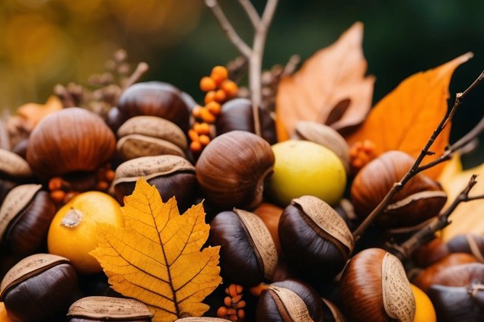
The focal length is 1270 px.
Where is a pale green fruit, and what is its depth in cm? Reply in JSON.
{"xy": [307, 172], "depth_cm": 47.7}
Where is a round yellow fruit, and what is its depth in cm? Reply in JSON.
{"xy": [83, 228], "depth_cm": 45.6}
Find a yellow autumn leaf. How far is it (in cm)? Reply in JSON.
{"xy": [160, 257], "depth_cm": 44.0}
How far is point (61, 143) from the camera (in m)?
0.471
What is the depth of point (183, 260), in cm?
43.9
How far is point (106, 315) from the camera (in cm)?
44.1
